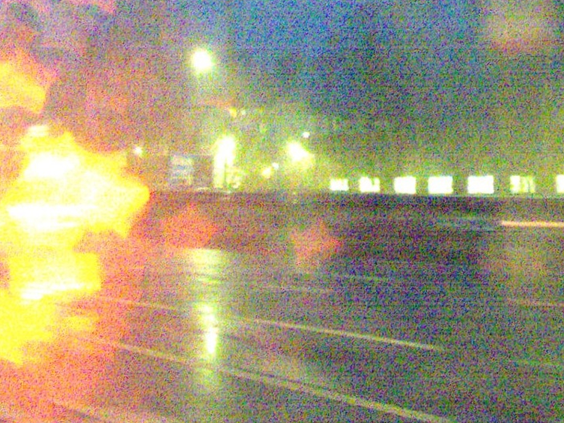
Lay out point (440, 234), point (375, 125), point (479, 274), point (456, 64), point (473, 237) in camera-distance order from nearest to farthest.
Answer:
point (479, 274), point (473, 237), point (440, 234), point (375, 125), point (456, 64)

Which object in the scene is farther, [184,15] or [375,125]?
[184,15]

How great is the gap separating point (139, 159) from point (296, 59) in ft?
62.7

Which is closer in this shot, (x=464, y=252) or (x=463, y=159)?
(x=464, y=252)

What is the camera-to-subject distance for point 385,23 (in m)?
57.0

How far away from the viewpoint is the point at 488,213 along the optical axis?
20.7 m

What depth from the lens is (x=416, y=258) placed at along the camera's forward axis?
14313 millimetres

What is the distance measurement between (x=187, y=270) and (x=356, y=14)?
4532cm

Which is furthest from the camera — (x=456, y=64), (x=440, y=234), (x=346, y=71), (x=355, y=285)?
(x=346, y=71)

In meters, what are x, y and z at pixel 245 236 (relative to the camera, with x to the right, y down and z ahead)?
(-0.78, 0.54, 18.57)

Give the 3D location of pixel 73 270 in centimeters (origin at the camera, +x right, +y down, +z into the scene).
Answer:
(-431, 117, 1723)

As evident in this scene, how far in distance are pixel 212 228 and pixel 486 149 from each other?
41.8 meters

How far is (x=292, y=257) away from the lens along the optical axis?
1603 cm

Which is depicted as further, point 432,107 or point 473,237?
point 432,107

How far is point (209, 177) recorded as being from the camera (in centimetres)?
5135

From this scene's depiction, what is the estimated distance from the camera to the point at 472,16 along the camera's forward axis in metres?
50.7

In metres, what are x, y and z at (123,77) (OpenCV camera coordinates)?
(-14.31, -12.00, 74.17)

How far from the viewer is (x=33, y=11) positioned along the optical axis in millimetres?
30738

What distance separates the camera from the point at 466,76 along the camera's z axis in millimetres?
58795

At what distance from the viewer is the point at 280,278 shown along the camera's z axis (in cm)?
1286

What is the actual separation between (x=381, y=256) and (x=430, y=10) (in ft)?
150

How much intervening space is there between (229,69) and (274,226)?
2254 inches

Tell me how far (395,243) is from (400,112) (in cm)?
4222
